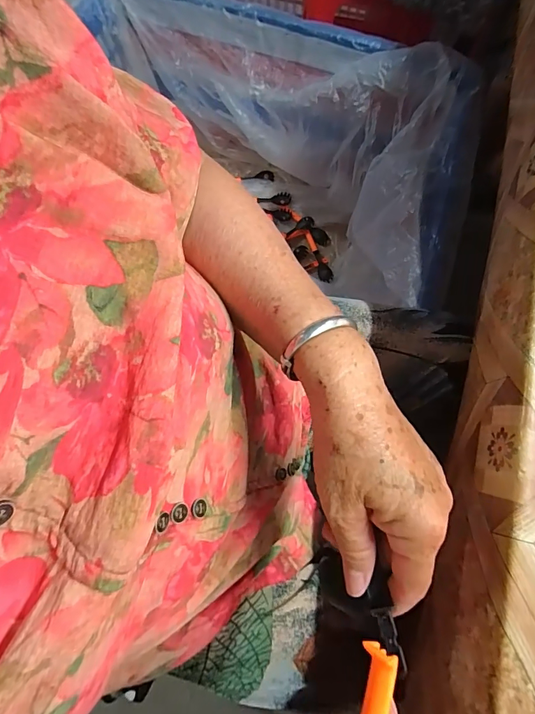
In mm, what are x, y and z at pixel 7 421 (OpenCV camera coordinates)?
(-96, 22, 158)

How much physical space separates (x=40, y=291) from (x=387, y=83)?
0.767 m

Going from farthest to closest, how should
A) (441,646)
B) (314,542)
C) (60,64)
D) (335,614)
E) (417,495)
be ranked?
(314,542)
(335,614)
(441,646)
(417,495)
(60,64)

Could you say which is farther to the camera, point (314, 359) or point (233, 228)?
point (233, 228)

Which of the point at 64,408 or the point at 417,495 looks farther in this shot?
the point at 417,495

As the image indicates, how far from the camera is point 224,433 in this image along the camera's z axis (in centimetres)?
27.3

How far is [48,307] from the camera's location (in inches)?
6.69

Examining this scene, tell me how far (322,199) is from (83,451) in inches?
39.49

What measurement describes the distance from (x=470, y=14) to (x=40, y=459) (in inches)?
37.14

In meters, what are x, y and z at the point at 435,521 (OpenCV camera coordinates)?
(0.088, 0.082, 0.203)

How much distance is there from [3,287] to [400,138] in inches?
28.76

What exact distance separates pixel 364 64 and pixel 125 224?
725 millimetres

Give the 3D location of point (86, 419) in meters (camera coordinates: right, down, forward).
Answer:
(-0.080, 0.026, 0.187)

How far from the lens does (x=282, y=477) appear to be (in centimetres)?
34.7

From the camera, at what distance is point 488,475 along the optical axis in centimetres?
27.5

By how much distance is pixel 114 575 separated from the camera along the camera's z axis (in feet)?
0.588

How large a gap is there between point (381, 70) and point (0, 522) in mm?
826

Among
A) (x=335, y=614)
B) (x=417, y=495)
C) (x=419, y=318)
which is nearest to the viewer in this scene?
(x=417, y=495)

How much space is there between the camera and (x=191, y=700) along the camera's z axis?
90.7 centimetres

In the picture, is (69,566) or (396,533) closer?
(69,566)

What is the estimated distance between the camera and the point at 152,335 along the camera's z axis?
0.617ft

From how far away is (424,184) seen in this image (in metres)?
0.616

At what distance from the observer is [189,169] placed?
9.43 inches
